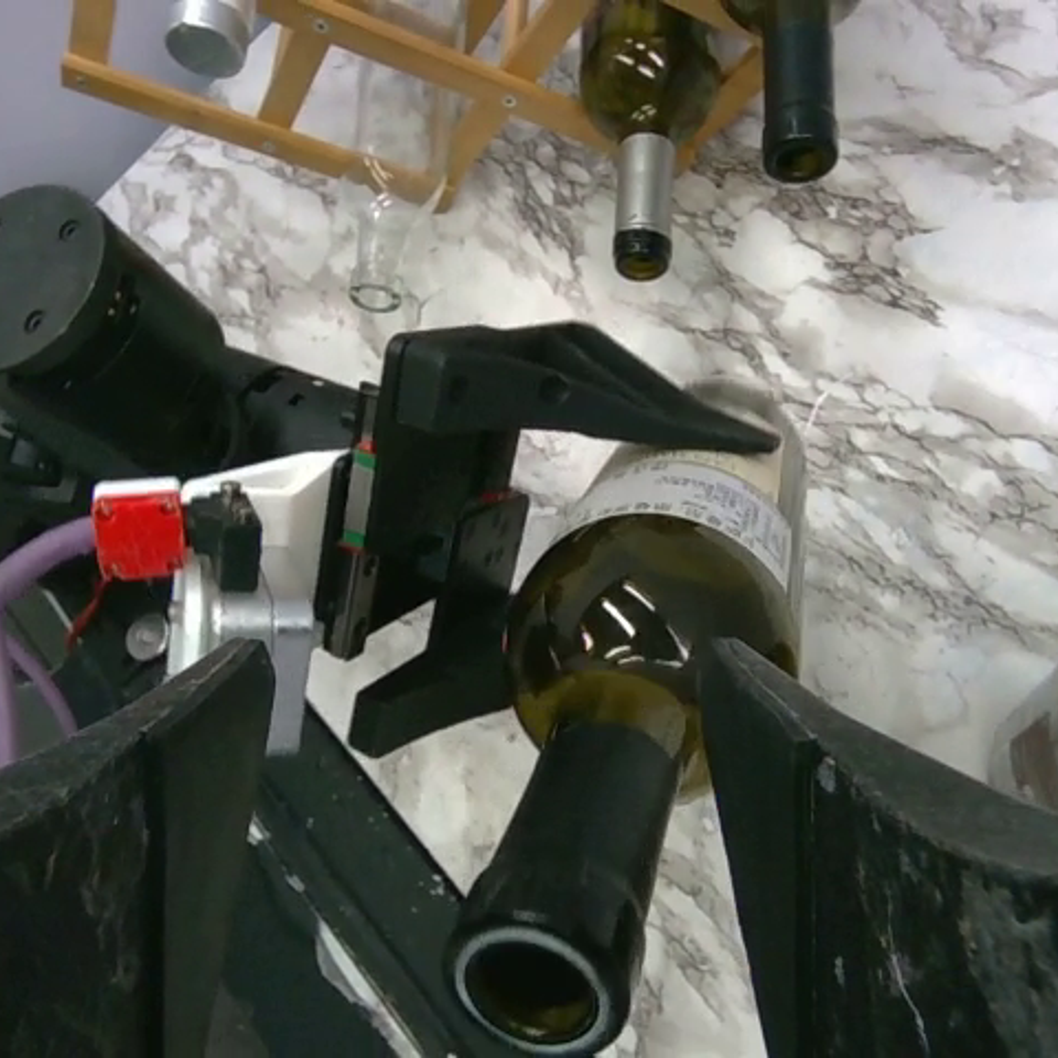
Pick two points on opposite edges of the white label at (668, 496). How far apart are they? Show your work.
Physical span ≈ 5.3 cm
Endpoints: (597, 480), (789, 524)
Span in pixels = √((789 − 597)² + (524 − 480)²) = 197 px
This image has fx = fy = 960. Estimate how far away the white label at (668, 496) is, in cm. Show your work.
Distance = focal length × physical span / span in pixels = 960 × 5.3 / 197 = 25.8 cm
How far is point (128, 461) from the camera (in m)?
0.29
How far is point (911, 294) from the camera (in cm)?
50.0
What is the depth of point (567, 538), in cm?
24.1
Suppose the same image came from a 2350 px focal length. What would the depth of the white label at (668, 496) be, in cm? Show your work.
Distance = focal length × physical span / span in pixels = 2350 × 5.3 / 197 = 63.2 cm
